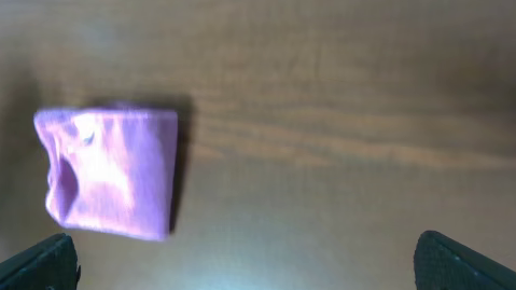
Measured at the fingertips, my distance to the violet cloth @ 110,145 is 253 mm.
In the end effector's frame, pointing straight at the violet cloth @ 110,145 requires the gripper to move down.
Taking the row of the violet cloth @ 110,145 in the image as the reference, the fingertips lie below it.
